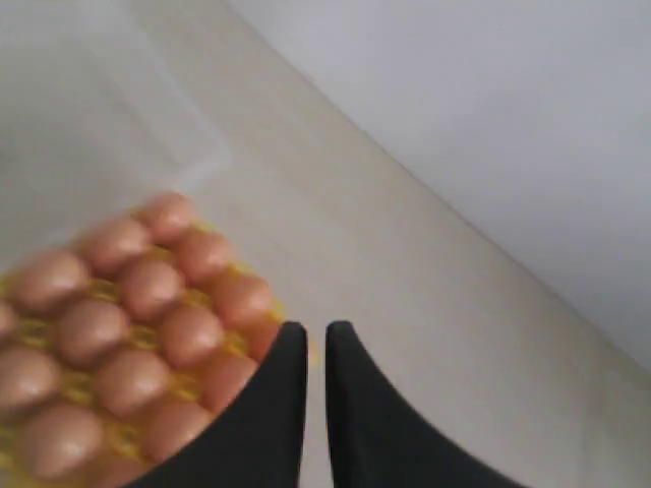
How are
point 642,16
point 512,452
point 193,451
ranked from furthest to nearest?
point 512,452, point 642,16, point 193,451

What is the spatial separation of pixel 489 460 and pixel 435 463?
523 mm

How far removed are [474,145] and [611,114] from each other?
14.7 centimetres

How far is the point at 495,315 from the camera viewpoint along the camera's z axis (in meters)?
0.631

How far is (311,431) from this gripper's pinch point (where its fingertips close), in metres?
0.359

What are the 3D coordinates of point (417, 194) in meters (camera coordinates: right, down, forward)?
(0.126, -0.039, 0.677)

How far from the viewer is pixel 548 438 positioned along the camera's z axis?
572 millimetres

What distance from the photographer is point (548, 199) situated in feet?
2.031

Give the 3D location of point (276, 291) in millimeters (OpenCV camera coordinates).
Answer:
(-47, 67, 491)

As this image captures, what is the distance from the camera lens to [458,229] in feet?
2.238

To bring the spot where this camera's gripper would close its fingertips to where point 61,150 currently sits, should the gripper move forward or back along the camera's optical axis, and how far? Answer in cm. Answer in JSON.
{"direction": "forward", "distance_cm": 33.4}

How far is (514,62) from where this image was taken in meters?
0.532

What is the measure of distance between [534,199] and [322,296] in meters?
0.305

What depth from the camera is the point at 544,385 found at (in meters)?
0.612

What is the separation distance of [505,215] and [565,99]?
177mm

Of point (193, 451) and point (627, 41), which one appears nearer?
point (193, 451)

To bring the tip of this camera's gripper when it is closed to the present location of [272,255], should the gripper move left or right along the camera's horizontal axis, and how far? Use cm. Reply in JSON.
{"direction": "left", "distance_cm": 5.3}

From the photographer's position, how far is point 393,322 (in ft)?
1.786

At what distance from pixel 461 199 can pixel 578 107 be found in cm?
18.9

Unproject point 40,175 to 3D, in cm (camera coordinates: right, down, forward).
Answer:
(-24.3, -4.1, 43.3)

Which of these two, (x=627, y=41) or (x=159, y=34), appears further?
(x=159, y=34)

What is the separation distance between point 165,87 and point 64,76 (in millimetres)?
98

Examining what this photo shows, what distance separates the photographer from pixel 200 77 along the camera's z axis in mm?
590

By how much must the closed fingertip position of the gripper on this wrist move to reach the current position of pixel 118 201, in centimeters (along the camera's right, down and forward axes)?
(-18.5, -5.2, 33.5)

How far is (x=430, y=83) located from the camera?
591mm

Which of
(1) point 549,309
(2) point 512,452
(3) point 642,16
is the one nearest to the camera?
(3) point 642,16

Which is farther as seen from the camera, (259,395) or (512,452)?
(512,452)
